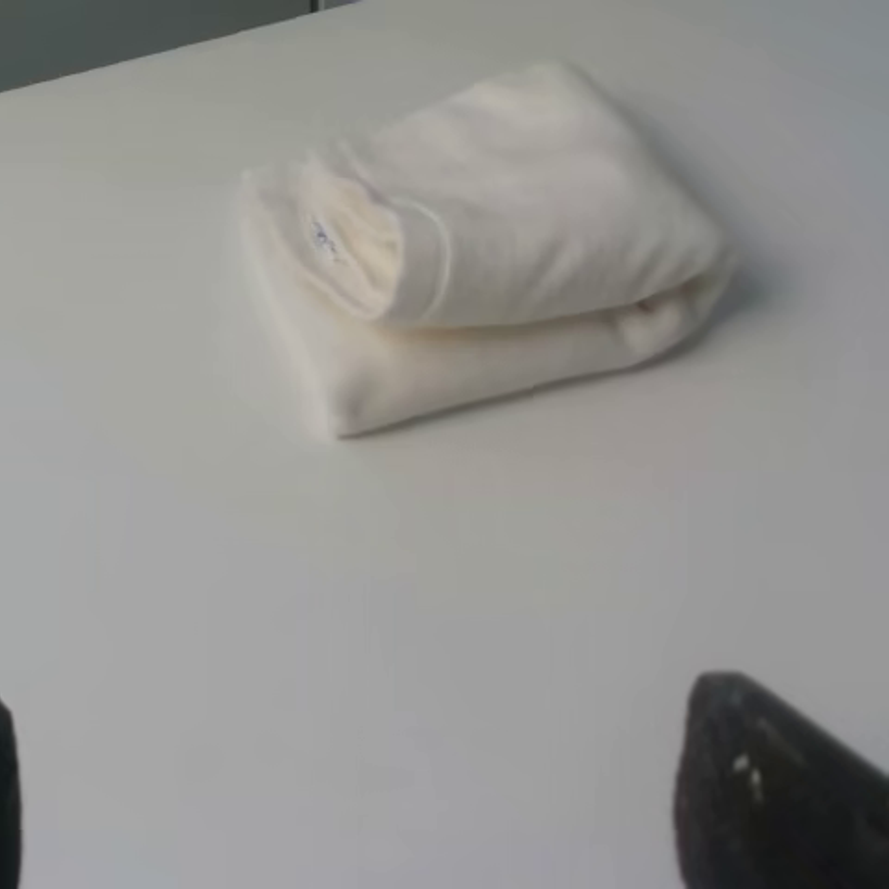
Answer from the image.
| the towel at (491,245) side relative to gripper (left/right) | right |
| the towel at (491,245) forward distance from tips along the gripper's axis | 34.2 cm |
